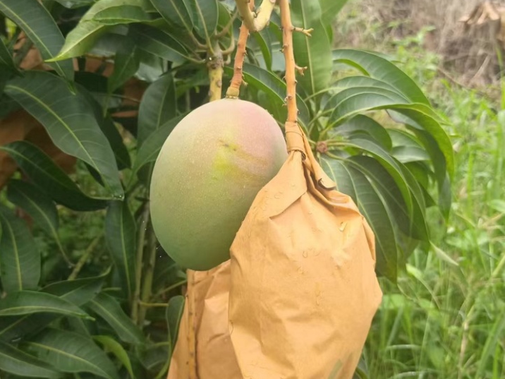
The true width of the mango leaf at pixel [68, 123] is 4.4 centimetres.
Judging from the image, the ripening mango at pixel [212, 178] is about 11.9 centimetres long.
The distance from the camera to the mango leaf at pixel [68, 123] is 81.1 centimetres.
